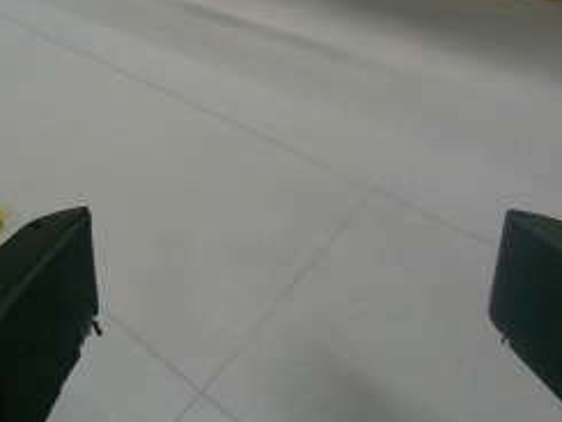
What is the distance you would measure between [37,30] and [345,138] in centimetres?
18.9

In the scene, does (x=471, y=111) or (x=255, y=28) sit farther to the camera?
(x=255, y=28)

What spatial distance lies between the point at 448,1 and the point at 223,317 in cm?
21.2

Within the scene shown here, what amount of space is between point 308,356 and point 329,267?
0.032 metres

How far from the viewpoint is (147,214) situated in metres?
0.182

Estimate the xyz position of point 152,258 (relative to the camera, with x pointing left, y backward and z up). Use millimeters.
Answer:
(44, -169, -16)

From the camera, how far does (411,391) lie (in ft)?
0.457

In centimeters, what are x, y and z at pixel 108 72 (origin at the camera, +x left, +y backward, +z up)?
(8.5, -24.1, 6.9)

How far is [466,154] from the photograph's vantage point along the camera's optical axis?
0.196 metres

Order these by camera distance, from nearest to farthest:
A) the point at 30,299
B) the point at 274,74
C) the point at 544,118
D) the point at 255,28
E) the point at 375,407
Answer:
the point at 30,299 → the point at 375,407 → the point at 544,118 → the point at 274,74 → the point at 255,28

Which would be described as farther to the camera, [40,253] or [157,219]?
[157,219]

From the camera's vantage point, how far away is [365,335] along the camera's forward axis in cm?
14.9

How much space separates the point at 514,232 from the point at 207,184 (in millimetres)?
122

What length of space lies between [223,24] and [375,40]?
0.080m

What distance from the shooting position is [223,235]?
0.175 meters

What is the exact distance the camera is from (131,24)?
27.0 cm

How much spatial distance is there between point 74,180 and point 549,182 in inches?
7.06

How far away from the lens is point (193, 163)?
0.649 ft

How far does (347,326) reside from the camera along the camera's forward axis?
0.152 metres

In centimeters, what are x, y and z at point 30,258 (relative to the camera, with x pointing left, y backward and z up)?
(3.8, -7.2, -0.7)

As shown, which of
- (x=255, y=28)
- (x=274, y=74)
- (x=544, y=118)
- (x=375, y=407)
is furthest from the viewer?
(x=255, y=28)

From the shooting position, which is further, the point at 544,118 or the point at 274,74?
the point at 274,74

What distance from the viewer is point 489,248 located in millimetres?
168
